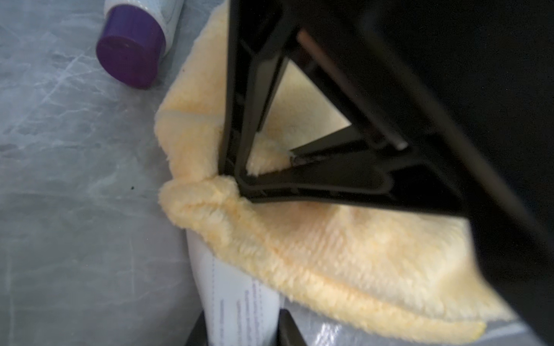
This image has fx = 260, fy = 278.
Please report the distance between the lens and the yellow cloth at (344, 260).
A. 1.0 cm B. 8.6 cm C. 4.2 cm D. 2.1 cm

B

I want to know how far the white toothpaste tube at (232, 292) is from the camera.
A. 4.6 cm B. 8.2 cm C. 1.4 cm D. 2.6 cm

B

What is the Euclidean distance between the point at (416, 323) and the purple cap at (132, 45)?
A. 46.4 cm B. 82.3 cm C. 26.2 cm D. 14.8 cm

D

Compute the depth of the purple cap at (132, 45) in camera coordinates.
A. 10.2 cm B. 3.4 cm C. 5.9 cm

A

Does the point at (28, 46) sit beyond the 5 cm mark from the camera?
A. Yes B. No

A

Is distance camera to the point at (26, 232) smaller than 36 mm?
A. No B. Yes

A

